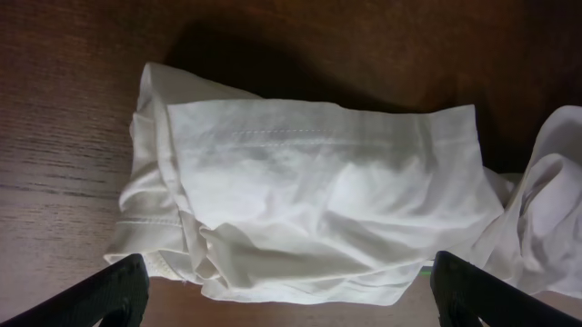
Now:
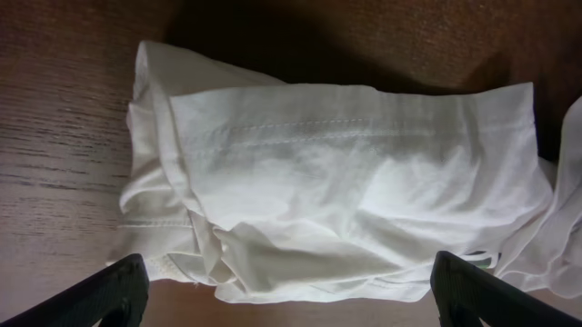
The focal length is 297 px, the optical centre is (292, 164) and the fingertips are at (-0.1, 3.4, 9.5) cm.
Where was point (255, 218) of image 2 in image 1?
[237, 218]
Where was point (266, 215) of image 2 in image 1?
[247, 216]
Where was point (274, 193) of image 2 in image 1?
[252, 191]
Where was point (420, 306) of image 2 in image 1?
[395, 310]
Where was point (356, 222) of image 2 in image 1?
[325, 223]
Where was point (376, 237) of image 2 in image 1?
[346, 238]
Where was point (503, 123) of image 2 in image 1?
[452, 139]
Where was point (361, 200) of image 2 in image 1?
[328, 201]
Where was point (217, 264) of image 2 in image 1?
[203, 261]
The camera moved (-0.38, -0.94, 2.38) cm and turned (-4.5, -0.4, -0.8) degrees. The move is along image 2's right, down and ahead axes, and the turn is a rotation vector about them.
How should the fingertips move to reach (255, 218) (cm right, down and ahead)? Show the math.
Match in image 1: (237, 218)
Lens distortion: small
Corrected for the turn = (237, 218) rotated by (4.5, 0.4, 0.8) degrees = (239, 193)
Shift in y = 193 - 218 = -25 px
Pixels from centre = 193 - 164 = 29 px
Depth = (focal length * move down - pixels from centre * move ahead) / shift = (297 * (-0.94) - 29 * 2.38) / (-25) = (-279.18 - 69.02) / (-25) = -348.2 / (-25) = 13.9 cm
Right of the camera = (x - centre x) * depth / focal length = (255 - 292) * 13.9 / 297 = -1.7 cm
Down from the camera = (y - centre y) * depth / focal length = (218 - 164) * 13.9 / 297 = 2.5 cm
Offset = (right, down, depth) - fingertips = (-1.7, 2.5, 13.9) - (-0.1, 3.4, 9.5) = (-1.6, -0.9, 4.4) cm
Would the fingertips close on that exact spot? no
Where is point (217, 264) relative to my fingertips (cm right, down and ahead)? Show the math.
Match in image 1: (203, 261)
Lens distortion: small
Corrected for the turn = (203, 261) rotated by (4.5, 0.4, 0.8) degrees = (206, 234)
Shift in y = 234 - 264 = -30 px
Pixels from centre = 234 - 164 = 70 px
Depth = (focal length * move down - pixels from centre * move ahead) / shift = (297 * (-0.94) - 70 * 2.38) / (-30) = (-279.18 - 166.6) / (-30) = -445.78 / (-30) = 14.9 cm
Right of the camera = (x - centre x) * depth / focal length = (217 - 292) * 14.9 / 297 = -3.8 cm
Down from the camera = (y - centre y) * depth / focal length = (264 - 164) * 14.9 / 297 = 5.0 cm
Offset = (right, down, depth) - fingertips = (-3.8, 5.0, 14.9) - (-0.1, 3.4, 9.5) = (-3.7, 1.6, 5.4) cm
Would the fingertips close on that exact spot? no
